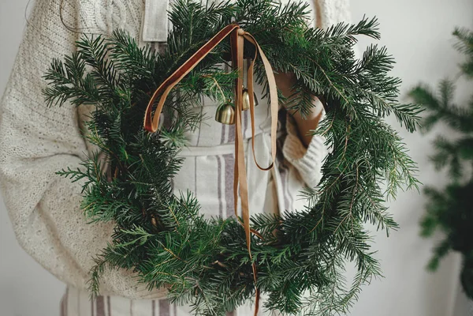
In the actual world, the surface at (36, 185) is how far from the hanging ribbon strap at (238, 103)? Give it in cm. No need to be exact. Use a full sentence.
As the crow flies, the surface at (36, 185) to the hanging ribbon strap at (238, 103) is 32 centimetres.
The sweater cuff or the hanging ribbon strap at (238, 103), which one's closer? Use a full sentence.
Comparing the hanging ribbon strap at (238, 103) and the sweater cuff, the smaller distance from the camera belongs to the hanging ribbon strap.
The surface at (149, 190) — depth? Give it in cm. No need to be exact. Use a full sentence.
Measured from the camera, the surface at (149, 190) is 90 centimetres away.
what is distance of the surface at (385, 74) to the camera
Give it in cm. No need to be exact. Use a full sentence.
The range from the camera to the surface at (385, 74) is 93 centimetres.
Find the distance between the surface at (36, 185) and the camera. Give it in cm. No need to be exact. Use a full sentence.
The distance from the camera to the surface at (36, 185) is 100 centimetres.
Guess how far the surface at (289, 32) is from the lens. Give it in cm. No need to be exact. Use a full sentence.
Measured from the camera, the surface at (289, 32) is 88 centimetres away.
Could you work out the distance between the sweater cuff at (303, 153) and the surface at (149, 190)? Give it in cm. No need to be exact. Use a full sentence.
From the sweater cuff at (303, 153) to the surface at (149, 190) it is 29 centimetres.
